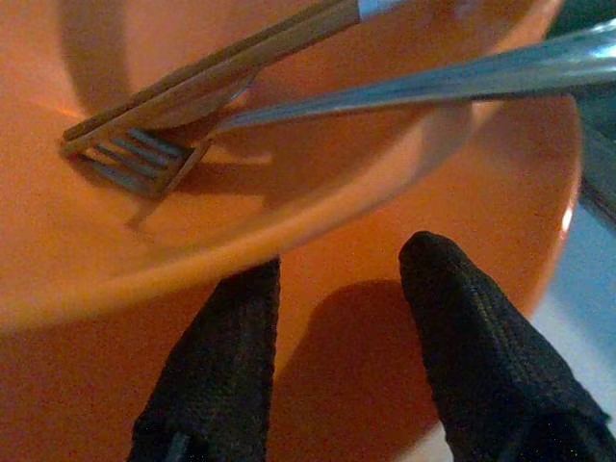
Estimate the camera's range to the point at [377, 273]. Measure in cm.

It's 10.1 cm away.

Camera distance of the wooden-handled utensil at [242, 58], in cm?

It's about 8.5 cm away.

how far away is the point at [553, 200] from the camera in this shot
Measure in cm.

10.2 cm or so.

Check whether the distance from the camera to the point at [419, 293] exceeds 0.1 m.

nope

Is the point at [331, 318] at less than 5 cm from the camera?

nope

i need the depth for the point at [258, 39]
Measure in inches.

About 3.3 in from the camera.

